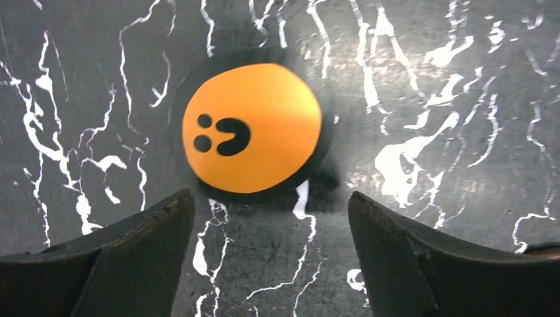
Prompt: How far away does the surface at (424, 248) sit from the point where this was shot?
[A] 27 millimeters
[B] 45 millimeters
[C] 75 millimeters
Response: [C] 75 millimeters

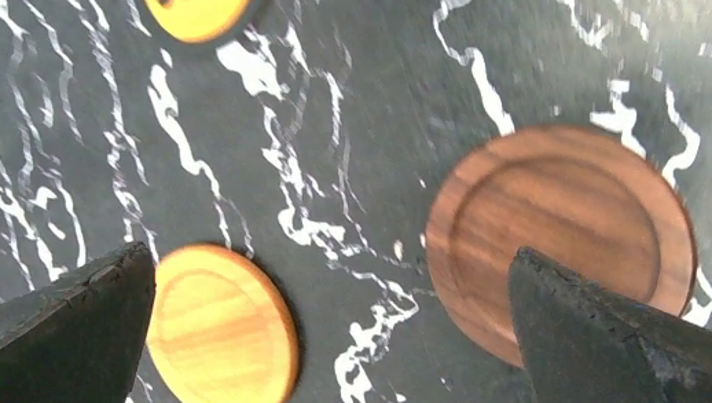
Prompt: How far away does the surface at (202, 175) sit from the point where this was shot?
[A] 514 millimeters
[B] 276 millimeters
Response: [B] 276 millimeters

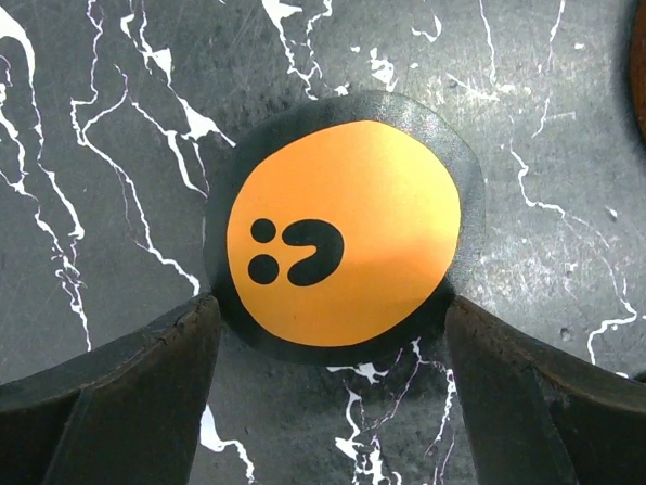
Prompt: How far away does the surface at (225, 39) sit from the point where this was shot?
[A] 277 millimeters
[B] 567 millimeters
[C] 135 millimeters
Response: [C] 135 millimeters

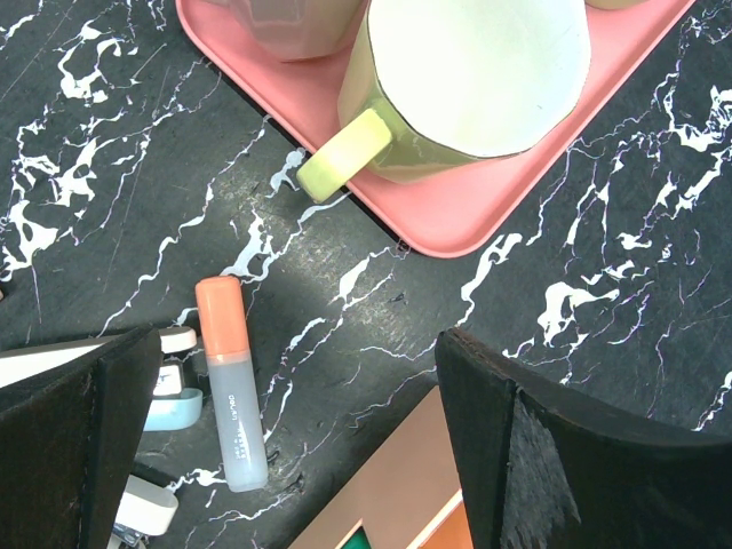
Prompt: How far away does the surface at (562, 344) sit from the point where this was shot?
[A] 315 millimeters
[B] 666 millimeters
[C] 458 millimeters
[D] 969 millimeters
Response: [A] 315 millimeters

